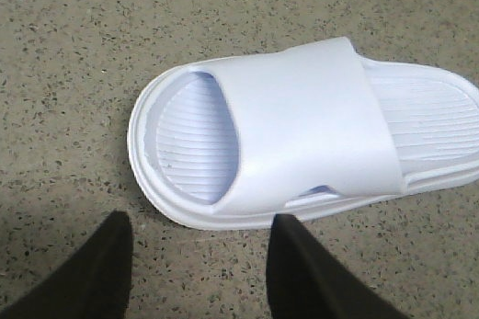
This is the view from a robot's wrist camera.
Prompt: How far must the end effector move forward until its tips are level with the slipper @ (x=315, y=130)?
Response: 0.11 m

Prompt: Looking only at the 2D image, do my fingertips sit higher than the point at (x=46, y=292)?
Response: yes

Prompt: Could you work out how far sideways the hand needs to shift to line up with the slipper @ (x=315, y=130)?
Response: 0.06 m to the right

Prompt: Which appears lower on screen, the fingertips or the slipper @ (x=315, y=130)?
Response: the fingertips

